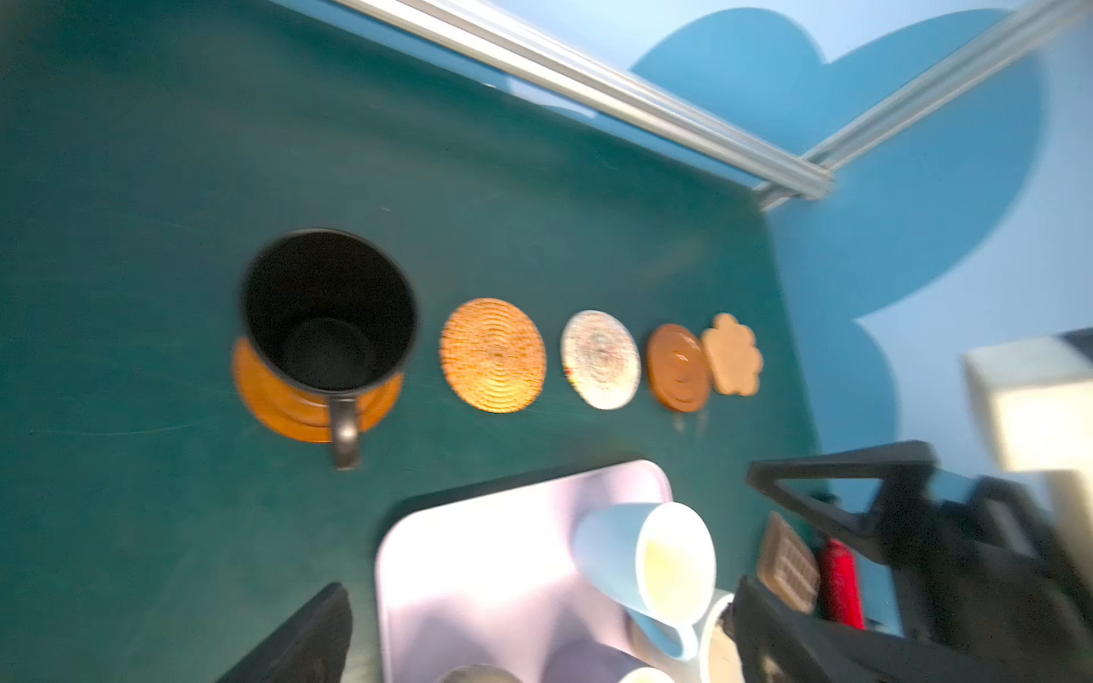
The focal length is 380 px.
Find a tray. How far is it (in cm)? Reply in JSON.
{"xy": [484, 596], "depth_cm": 31.7}
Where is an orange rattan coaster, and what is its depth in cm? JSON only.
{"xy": [294, 411], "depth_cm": 26.6}
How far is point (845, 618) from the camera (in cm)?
50.9
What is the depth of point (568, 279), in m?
0.433
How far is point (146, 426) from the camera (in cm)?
23.7
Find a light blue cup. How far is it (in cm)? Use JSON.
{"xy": [666, 591], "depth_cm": 31.7}
